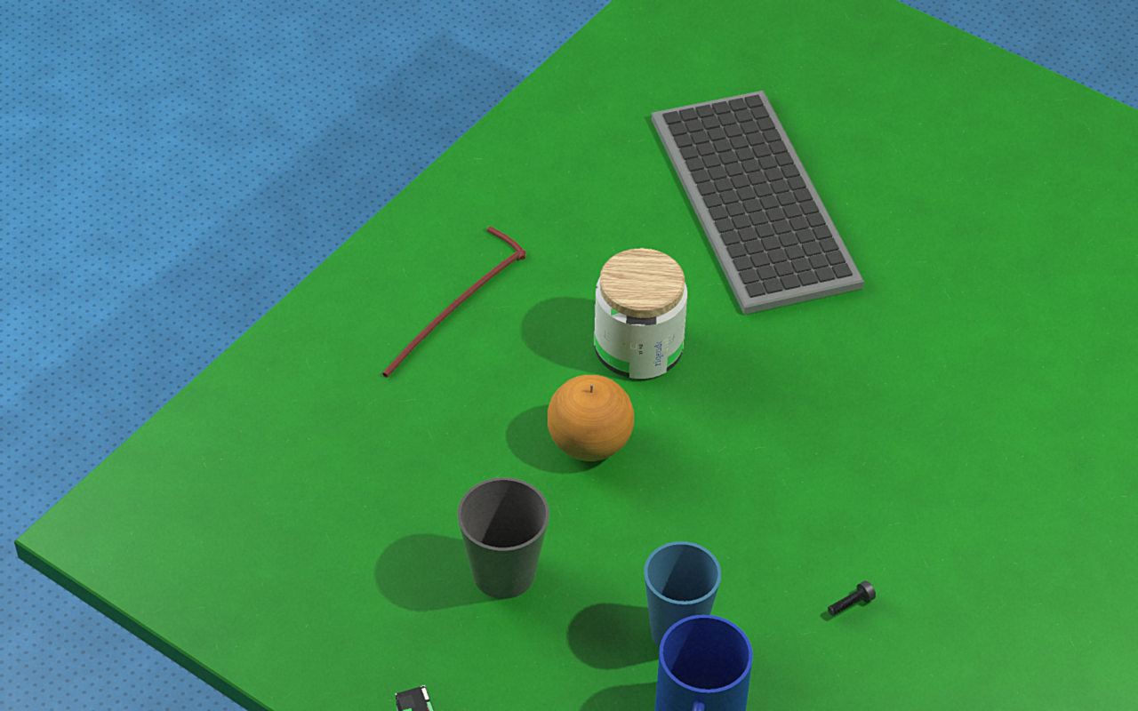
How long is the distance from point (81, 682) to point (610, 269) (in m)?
0.940

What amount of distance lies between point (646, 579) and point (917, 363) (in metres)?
0.448

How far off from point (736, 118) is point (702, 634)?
72.5cm

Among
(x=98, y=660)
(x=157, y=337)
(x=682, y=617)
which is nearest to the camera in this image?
(x=682, y=617)

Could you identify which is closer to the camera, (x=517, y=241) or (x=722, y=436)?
(x=722, y=436)

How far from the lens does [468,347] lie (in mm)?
2372

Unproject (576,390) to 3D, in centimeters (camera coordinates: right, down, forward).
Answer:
(0.7, 3.3, 223.8)

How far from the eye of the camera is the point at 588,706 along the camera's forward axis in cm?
209.4

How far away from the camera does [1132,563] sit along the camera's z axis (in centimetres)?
220.6

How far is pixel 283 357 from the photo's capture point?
235.9cm

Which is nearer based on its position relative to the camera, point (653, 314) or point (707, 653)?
point (707, 653)

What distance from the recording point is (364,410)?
2.316 m

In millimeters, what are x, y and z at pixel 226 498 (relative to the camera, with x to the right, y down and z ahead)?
(-325, 135, 2242)

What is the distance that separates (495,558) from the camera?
2106mm

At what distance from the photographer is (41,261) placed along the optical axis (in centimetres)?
327.5

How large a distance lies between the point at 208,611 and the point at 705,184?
0.721 metres

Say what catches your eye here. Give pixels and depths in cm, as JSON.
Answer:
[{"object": "jar", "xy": [640, 314], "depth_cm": 227.3}, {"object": "bolt", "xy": [852, 599], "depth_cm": 215.8}]

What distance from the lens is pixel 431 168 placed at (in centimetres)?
254.0
